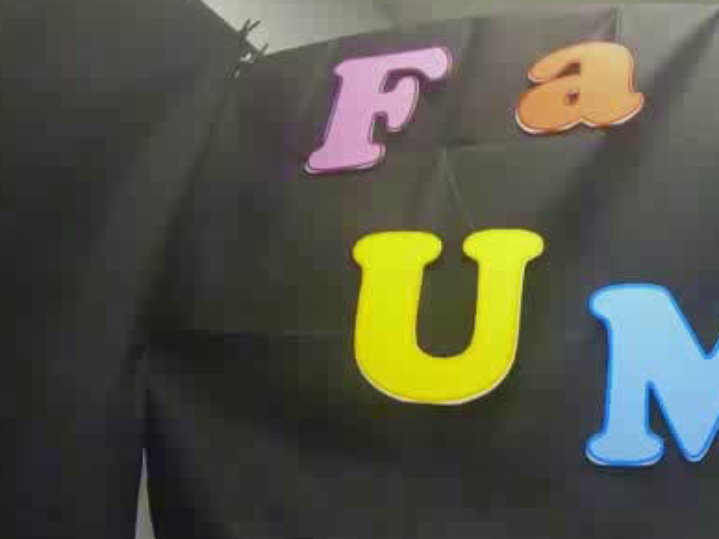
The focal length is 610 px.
The point at (510, 52) lies at roughly 1.2 m from the camera.
The camera sees the point at (473, 39) at a depth of 1.2 m.
Straight-line distance, the point at (510, 52) to the point at (477, 269): 0.5 m.
